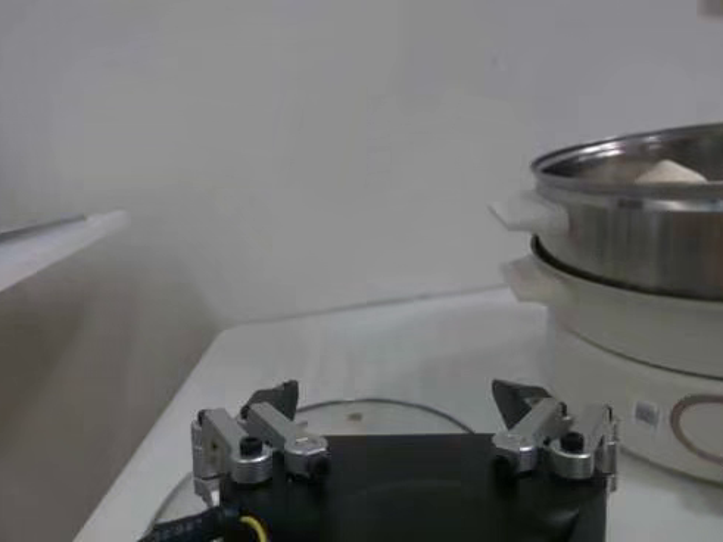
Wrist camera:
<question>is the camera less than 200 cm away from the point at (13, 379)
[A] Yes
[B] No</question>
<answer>A</answer>
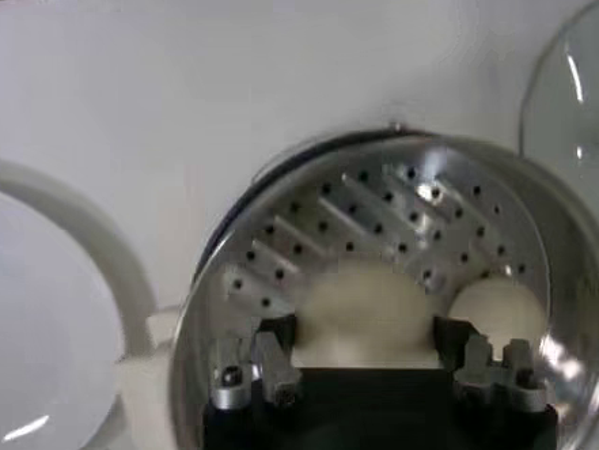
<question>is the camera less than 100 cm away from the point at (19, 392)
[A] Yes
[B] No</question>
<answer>A</answer>
